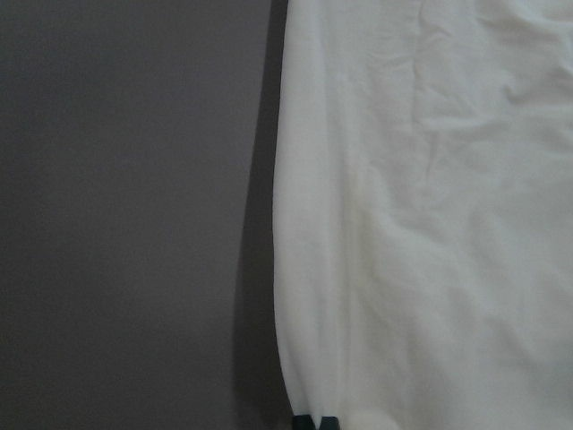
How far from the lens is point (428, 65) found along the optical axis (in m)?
0.225

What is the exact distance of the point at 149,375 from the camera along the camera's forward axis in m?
0.167

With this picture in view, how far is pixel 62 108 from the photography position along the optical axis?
0.603 feet

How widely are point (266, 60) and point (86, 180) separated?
0.104 meters

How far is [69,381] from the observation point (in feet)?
0.527

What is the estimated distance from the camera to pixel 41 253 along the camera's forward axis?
169mm

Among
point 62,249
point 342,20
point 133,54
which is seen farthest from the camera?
point 342,20

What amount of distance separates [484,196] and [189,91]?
15.6 cm

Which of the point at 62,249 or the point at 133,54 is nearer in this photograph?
the point at 62,249

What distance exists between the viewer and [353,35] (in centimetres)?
22.0

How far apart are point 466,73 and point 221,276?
170 millimetres

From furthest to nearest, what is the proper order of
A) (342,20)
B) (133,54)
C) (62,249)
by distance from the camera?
(342,20)
(133,54)
(62,249)

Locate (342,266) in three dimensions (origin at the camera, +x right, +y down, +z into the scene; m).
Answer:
(0.025, 0.022, 0.190)

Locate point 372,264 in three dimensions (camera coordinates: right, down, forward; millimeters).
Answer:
(40, 22, 194)

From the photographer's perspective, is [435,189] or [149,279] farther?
[435,189]

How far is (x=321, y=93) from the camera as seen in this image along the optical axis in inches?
8.17

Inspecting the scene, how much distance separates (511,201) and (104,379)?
0.206 metres

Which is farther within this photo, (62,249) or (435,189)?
(435,189)

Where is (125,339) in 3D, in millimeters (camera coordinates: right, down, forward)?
(-65, 49, 168)

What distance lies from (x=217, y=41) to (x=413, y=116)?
4.19 inches

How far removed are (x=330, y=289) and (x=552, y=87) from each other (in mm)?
168

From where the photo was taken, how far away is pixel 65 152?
180 mm

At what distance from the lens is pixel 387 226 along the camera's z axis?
200mm
